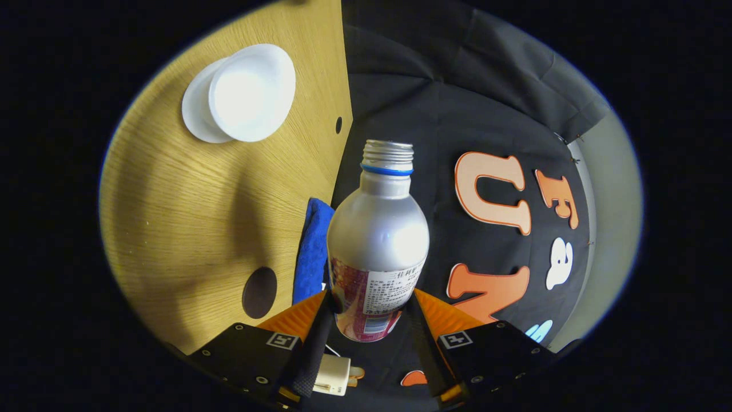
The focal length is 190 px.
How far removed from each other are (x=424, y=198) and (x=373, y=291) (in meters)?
0.42

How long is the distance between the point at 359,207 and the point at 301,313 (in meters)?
0.08

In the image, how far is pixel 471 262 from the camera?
1.369ft

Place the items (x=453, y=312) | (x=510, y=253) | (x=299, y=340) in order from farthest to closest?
(x=510, y=253)
(x=453, y=312)
(x=299, y=340)

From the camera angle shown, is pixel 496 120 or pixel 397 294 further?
pixel 496 120

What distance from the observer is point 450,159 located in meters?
0.49

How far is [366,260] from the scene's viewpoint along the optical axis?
8.0 centimetres

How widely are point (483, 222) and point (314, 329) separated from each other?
50.7 cm

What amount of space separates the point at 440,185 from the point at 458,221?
0.12 meters

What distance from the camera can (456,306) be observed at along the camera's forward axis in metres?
0.39

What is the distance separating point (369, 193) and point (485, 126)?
0.64 m

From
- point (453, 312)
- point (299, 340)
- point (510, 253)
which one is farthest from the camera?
point (510, 253)

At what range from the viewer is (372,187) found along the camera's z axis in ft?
0.28

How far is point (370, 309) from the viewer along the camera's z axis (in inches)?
3.74

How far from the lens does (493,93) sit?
45.1 cm

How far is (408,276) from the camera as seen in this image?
87 millimetres

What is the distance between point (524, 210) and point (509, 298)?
1.062 ft

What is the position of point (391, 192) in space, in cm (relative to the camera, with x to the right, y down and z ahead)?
(1.1, -0.9, 8.4)

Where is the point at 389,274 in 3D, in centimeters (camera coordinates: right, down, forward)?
(1.1, 3.5, 8.2)

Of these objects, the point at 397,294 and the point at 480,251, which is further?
the point at 480,251

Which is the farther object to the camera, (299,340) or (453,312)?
(453,312)

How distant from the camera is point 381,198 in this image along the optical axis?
3.32 inches

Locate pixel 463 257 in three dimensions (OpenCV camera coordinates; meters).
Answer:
(0.254, 0.142, 0.424)
